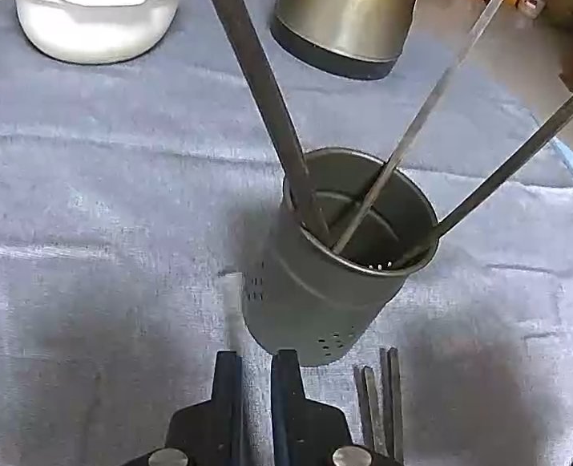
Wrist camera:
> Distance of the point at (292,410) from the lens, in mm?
The point at (292,410) is at a depth of 96 millimeters.
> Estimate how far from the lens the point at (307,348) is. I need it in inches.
From the viewpoint of this photo, the point at (307,348) is 10.3 inches away.
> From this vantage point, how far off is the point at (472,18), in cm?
The estimated depth of the point at (472,18) from the camera is 297.2 centimeters.
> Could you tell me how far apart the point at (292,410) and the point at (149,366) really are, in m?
The 3D distance between the point at (292,410) and the point at (149,366) comes to 0.176 meters.
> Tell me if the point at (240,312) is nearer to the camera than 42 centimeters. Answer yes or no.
Yes.
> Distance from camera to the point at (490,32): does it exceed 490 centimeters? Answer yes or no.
No.
